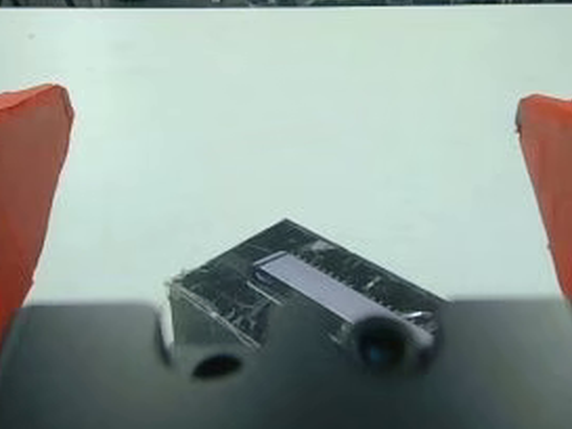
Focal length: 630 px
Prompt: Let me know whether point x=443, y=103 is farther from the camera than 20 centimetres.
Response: yes

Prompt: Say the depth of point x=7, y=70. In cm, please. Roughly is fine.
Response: approximately 53 centimetres

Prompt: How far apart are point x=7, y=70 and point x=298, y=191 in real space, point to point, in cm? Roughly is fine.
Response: approximately 34 centimetres

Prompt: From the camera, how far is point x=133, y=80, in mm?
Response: approximately 493 millimetres

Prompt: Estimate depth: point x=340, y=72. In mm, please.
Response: approximately 497 millimetres

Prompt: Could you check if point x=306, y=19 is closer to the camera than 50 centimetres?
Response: no

